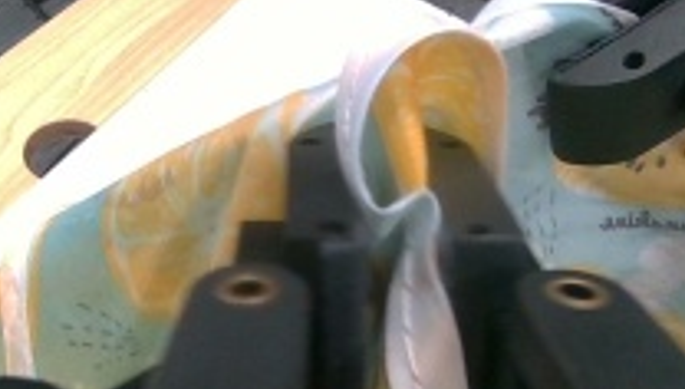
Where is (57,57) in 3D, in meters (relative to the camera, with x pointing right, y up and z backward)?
(-0.186, 0.088, -0.469)

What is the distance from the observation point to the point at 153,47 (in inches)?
19.31

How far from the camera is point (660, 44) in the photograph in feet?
0.451

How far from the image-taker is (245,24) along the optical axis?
500 mm

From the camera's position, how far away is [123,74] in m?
0.471

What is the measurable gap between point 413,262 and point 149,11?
47.1 centimetres

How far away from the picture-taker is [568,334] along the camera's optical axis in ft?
0.217

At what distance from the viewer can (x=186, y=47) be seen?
1.627 feet

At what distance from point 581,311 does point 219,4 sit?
1.623ft

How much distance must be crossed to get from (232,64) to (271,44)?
3.4 centimetres

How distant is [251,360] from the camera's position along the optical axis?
62 mm

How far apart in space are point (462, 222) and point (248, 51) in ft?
1.364

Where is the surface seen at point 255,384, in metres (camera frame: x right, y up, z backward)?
(-0.007, -0.016, -0.059)

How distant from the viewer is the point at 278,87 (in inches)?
18.28

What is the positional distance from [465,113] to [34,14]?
1.412 m

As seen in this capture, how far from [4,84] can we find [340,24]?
8.85 inches

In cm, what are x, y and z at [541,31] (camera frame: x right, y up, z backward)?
(3.9, 3.2, -14.4)

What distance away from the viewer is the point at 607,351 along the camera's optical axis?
64mm
